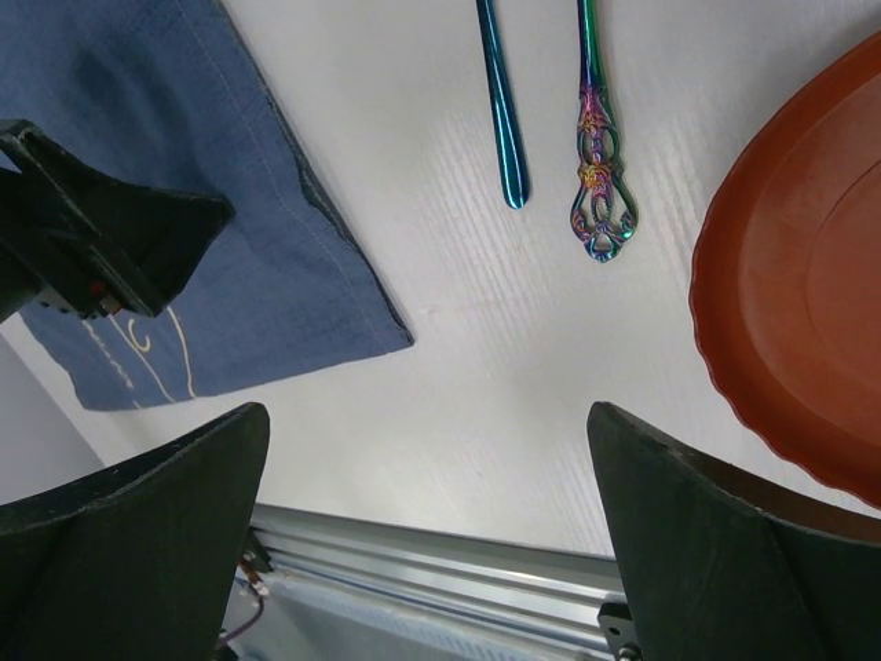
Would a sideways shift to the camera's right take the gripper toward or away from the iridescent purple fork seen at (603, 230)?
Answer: Toward
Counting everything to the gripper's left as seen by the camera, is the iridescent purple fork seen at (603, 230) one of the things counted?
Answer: No
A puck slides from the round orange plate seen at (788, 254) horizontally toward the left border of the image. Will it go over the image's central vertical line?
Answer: Yes
